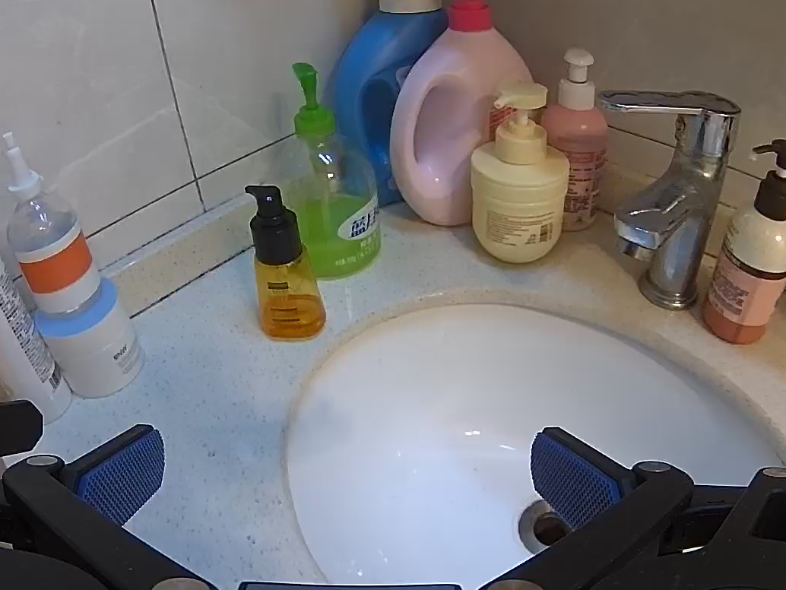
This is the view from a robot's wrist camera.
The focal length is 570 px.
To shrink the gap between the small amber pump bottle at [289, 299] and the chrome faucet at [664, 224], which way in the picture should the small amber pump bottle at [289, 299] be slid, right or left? right
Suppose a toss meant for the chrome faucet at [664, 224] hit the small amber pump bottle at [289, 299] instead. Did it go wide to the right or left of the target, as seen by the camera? left
